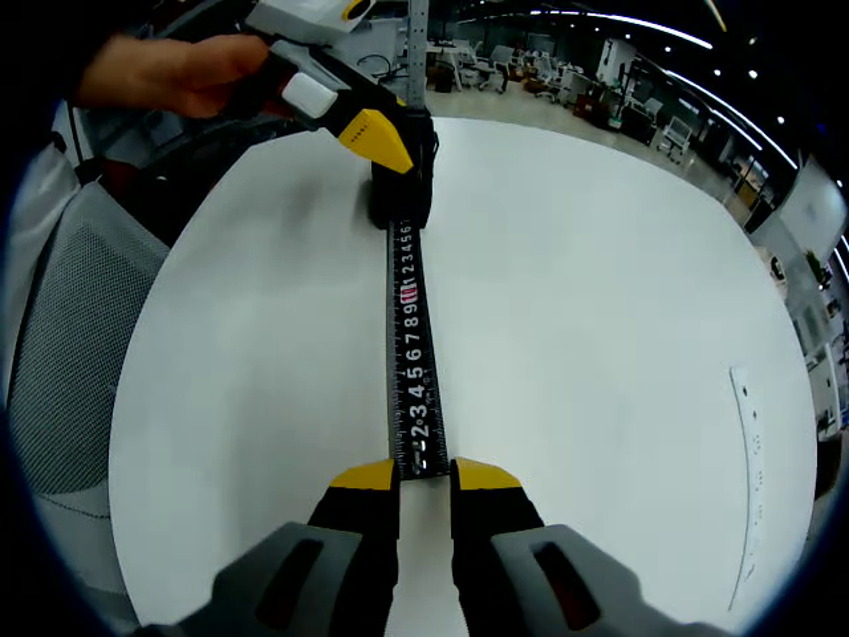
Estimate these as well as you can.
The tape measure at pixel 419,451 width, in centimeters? About 2.3 cm across.
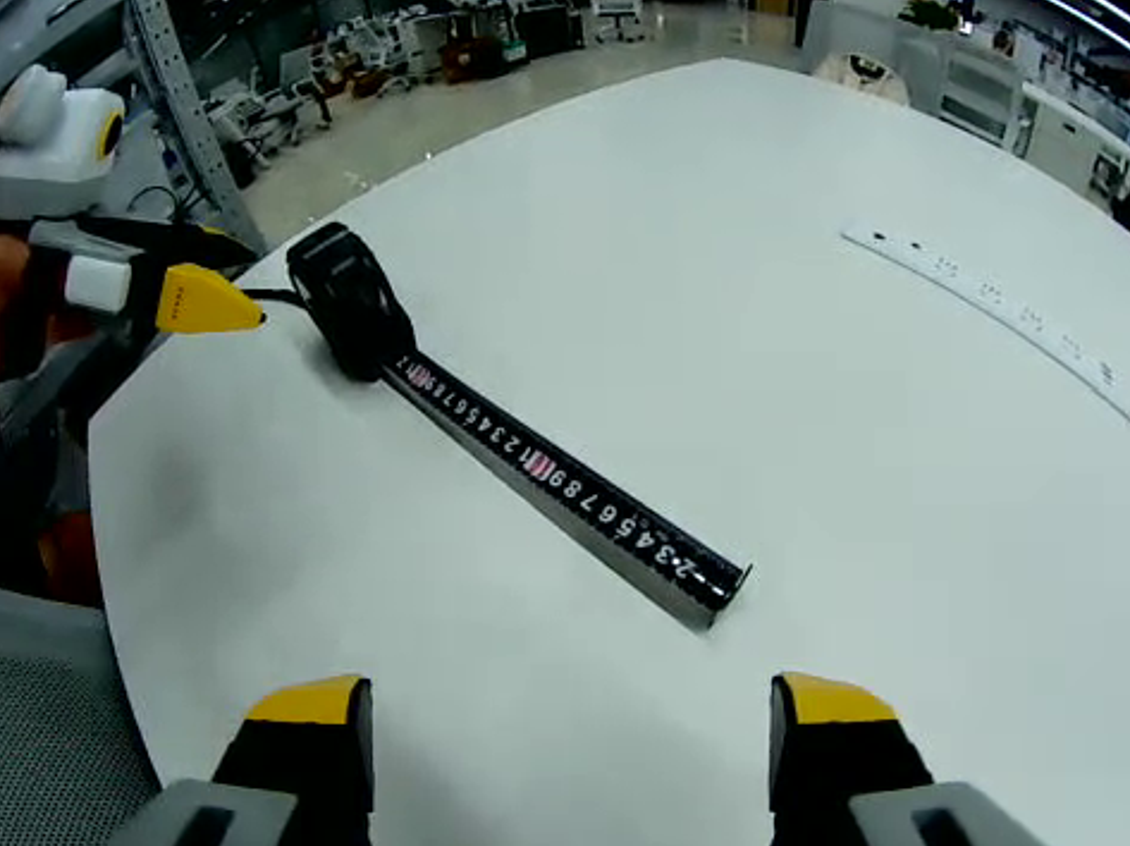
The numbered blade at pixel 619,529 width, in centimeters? About 2.7 cm across.
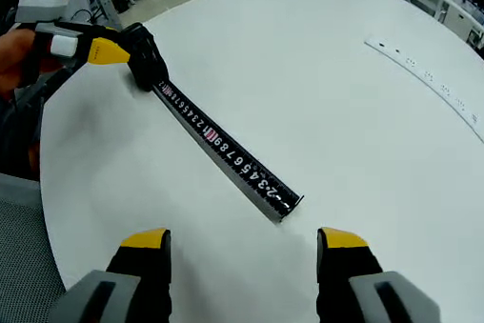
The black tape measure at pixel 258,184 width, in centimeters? About 2.8 cm across.
